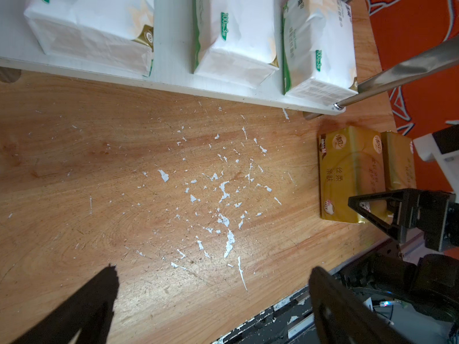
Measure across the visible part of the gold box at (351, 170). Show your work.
Real size ≈ 15.3 cm
Endpoints: (350, 126), (353, 222)
Size in the image = √((353 - 350)² + (222 - 126)²) = 96 px
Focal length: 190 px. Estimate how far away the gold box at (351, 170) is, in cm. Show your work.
Depth = focal length × real size / size in the image = 190 × 15.3 / 96 = 30.3 cm
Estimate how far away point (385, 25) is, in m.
0.57
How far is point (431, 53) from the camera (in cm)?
22.5
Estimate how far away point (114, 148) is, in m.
0.25
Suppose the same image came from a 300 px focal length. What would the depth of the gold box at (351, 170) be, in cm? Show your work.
Depth = focal length × real size / size in the image = 300 × 15.3 / 96 = 47.8 cm
